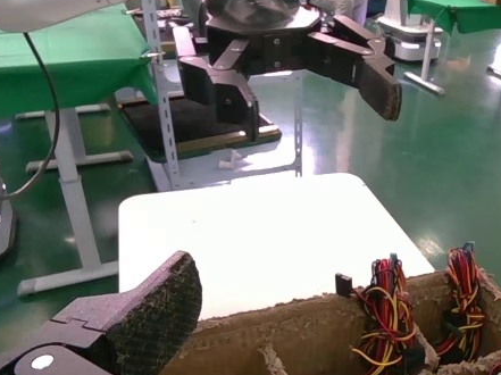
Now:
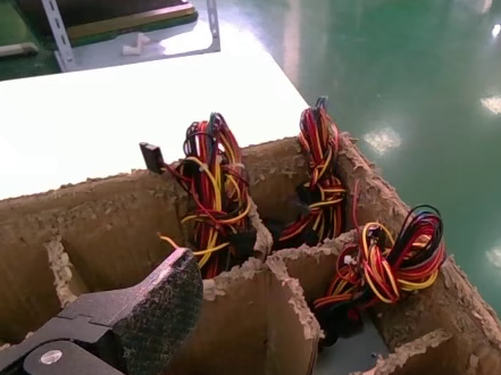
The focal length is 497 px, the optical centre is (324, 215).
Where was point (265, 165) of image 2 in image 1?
[420, 293]
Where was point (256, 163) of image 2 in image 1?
[414, 291]
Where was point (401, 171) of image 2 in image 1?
hidden
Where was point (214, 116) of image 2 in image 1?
[392, 256]
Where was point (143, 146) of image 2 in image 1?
[339, 276]
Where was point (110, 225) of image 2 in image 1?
[305, 336]
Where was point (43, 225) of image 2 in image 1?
[261, 334]
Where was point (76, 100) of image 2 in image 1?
[201, 214]
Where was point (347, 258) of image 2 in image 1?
[500, 374]
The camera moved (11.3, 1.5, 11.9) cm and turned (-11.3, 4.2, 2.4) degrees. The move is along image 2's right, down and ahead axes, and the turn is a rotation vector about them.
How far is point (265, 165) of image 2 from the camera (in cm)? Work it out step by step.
In image 1: (420, 293)
Lens distortion: small
With the camera's turn undone = (420, 293) rotated by (11.3, -4.2, -2.4) degrees = (383, 191)
Disparity in x = 383 - 265 = 118 px
Pixels from centre = 383 - 324 = 59 px
Depth = (focal length * move right - pixels from centre * move ahead) / disparity = (497 * 11.3 - 59 * 11.9) / 118 = (5616.1 - 702.1) / 118 = 4914 / 118 = 41.6 cm
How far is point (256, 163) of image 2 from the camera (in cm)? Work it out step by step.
In image 1: (414, 291)
Lens distortion: small
With the camera's turn undone = (414, 291) rotated by (11.3, -4.2, -2.4) degrees = (377, 189)
Disparity in x = 377 - 256 = 121 px
Pixels from centre = 377 - 324 = 53 px
Depth = (focal length * move right - pixels from centre * move ahead) / disparity = (497 * 11.3 - 53 * 11.9) / 121 = (5616.1 - 630.7) / 121 = 4985.4 / 121 = 41.2 cm
